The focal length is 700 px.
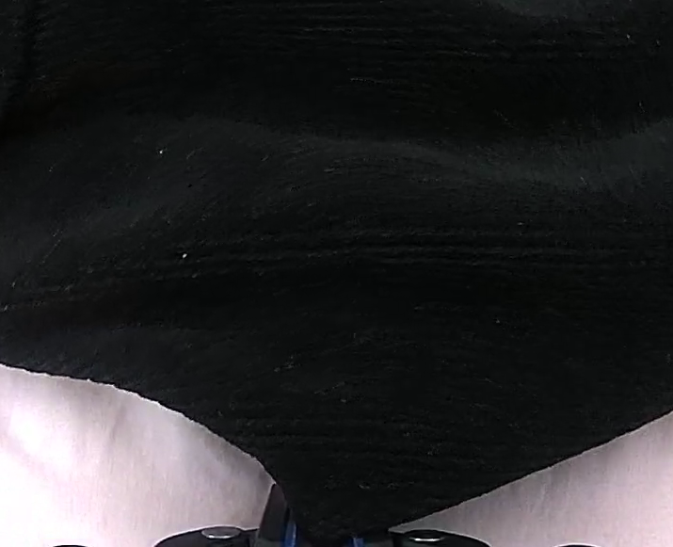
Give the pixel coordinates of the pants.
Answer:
(328,104)

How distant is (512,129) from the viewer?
0.128m

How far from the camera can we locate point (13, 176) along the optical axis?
137mm

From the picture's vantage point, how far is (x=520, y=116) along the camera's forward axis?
0.418 feet

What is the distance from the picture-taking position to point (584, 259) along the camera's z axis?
11.2cm
